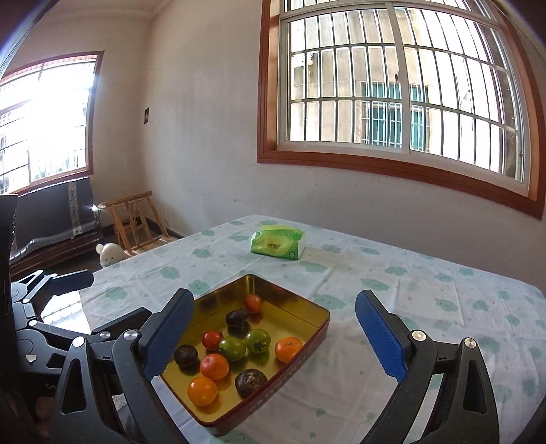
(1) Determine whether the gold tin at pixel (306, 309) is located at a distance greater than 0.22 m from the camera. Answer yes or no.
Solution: Yes.
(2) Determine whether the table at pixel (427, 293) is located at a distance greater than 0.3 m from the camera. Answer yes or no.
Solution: Yes.
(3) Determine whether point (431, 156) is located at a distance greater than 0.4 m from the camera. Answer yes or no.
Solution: Yes.
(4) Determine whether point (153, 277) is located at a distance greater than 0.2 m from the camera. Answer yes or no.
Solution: Yes.
